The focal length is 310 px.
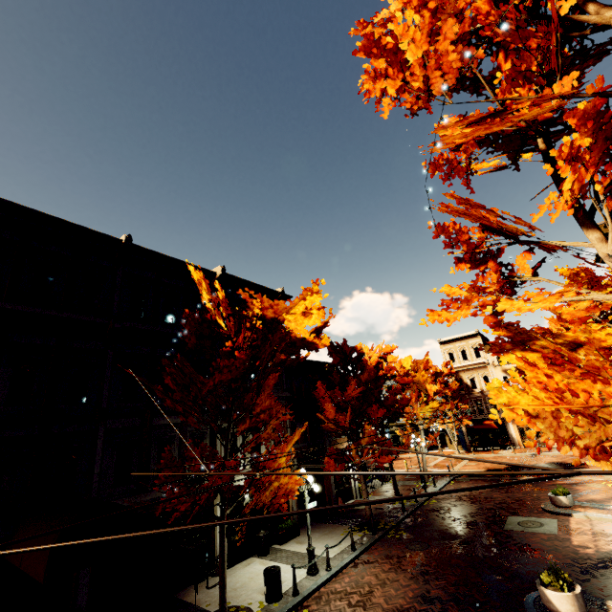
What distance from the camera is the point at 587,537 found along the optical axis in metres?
12.6

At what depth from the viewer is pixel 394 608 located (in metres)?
9.55

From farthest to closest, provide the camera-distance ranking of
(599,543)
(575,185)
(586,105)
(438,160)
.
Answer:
(599,543)
(438,160)
(575,185)
(586,105)

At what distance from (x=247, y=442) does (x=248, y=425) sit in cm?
71

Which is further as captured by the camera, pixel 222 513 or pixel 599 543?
pixel 599 543

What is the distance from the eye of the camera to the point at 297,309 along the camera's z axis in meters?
10.4

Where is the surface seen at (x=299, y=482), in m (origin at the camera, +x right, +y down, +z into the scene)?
(-0.22, 6.18, 10.71)

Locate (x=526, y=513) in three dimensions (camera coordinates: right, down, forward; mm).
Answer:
(11536, 10836, 16016)

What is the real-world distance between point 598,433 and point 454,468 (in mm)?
30776

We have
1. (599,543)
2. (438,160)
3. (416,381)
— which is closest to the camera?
(438,160)

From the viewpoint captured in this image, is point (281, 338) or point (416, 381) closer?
point (281, 338)

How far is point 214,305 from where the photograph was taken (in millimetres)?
11398

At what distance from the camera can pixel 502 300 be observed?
252 inches

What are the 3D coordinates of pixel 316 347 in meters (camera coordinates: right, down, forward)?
(0.38, 1.56, 11.51)

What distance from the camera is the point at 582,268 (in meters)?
12.3

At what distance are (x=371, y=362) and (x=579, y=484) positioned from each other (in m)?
16.2

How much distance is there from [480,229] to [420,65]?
427 cm

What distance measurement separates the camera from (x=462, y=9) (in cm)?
650

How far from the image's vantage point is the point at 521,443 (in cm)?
3541

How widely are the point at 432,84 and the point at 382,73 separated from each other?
949 millimetres

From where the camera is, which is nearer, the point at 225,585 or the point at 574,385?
the point at 574,385

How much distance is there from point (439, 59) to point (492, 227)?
13.9 feet

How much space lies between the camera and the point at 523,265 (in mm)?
7668
